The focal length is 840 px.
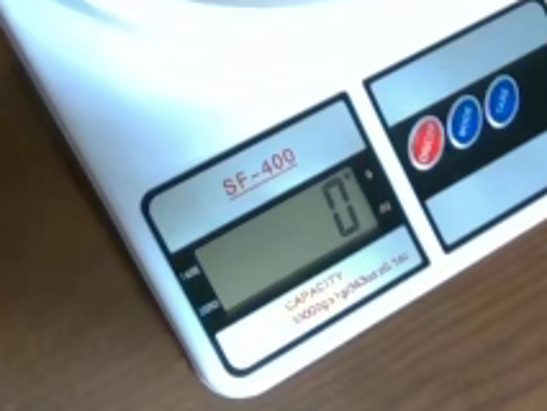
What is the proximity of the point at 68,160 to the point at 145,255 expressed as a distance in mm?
41

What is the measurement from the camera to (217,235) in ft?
0.729

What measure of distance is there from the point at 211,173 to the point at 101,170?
29 millimetres

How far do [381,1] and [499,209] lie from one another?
7.0 cm

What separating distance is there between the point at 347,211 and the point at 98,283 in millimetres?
72

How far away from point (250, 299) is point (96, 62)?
0.240 ft

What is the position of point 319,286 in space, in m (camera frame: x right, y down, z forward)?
(0.013, 0.023, 0.230)

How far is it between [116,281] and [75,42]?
0.210 feet

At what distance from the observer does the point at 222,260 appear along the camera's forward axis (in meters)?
0.222

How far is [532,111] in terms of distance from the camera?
0.258 meters

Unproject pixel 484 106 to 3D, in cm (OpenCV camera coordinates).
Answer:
(6.2, -2.9, 25.3)

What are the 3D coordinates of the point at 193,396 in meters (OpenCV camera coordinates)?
(-0.022, 0.054, 0.229)

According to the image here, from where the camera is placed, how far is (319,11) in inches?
9.43

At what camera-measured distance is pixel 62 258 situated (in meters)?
0.229

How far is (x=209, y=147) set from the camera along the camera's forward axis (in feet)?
0.737

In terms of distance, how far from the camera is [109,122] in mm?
219

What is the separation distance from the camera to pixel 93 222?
0.233 metres

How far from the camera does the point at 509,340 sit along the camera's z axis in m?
0.258
